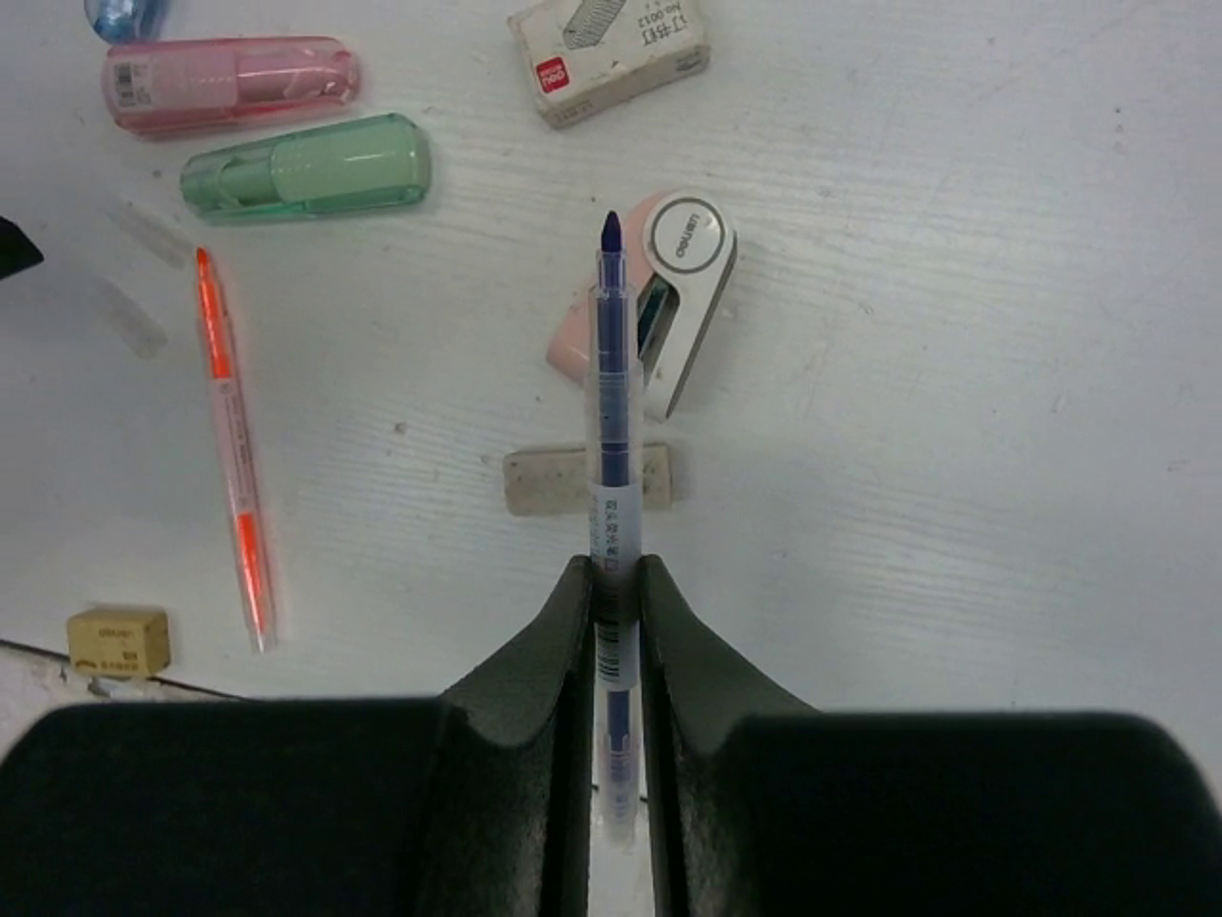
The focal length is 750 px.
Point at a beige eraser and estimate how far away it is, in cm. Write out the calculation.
Location: (111, 640)
Endpoints: (69, 642), (168, 642)
Span in pixels = 168 - 69 = 99 px
Actual span ≈ 3.6 cm
Depth = focal length * actual span / span in pixels = 750 * 3.6 / 99 = 27.3 cm
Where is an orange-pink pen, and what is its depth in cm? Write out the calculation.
Location: (214, 319)
Endpoints: (205, 252), (265, 650)
Span in pixels = sqrt((265 - 205)^2 + (650 - 252)^2) = 402 px
Actual span ≈ 14.5 cm
Depth = focal length * actual span / span in pixels = 750 * 14.5 / 402 = 27.1 cm
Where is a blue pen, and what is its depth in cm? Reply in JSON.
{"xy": [613, 386], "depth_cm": 12.1}
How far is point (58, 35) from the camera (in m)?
0.26
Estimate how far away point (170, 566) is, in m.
0.28
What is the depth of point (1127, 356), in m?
0.22
